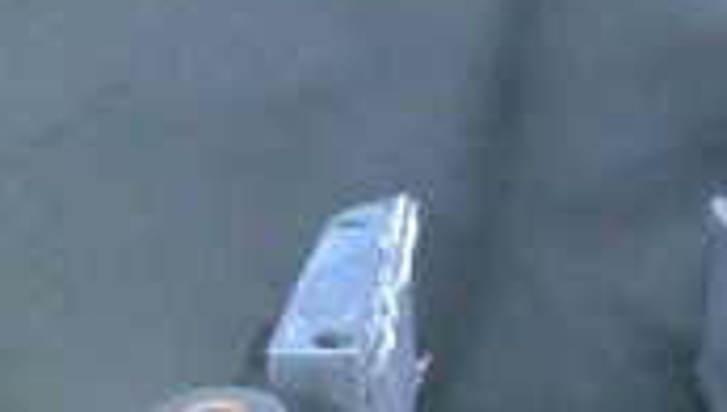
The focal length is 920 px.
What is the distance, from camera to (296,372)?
73 mm

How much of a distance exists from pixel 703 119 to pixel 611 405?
0.186 feet

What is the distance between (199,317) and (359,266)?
0.07 m

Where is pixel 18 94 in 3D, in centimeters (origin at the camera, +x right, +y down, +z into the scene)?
(-6.2, -2.0, 17.5)

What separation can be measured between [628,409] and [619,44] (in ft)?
0.23

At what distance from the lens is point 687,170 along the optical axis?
154mm

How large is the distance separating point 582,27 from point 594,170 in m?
0.03

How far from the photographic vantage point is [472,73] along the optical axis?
165 millimetres

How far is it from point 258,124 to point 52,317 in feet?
0.16

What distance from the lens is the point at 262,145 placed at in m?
0.17

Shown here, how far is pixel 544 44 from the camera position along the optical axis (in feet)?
0.55

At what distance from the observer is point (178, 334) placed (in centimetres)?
14.9

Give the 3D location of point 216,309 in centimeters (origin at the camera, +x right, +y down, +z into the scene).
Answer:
(-2.3, 1.7, 15.1)

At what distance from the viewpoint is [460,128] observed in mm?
162

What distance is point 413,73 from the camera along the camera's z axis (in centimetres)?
16.8

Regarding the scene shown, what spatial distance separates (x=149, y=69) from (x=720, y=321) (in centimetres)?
11.7

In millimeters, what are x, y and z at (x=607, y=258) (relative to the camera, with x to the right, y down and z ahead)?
(41, 9, 148)

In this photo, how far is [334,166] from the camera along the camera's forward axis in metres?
0.16
